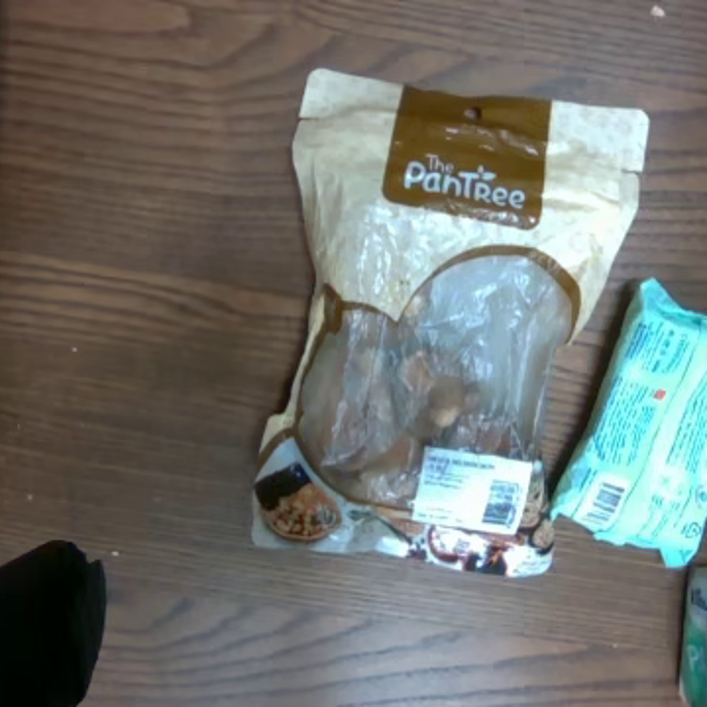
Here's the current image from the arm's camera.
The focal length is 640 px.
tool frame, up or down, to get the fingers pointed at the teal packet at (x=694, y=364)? Down.
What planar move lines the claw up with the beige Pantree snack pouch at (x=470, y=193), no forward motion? 3.0cm to the right, 1.3cm up.
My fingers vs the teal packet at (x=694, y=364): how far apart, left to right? 13.4cm to the right.
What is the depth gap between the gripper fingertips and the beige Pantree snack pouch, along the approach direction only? 21.2cm.
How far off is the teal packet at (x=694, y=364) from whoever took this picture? 29.2cm.
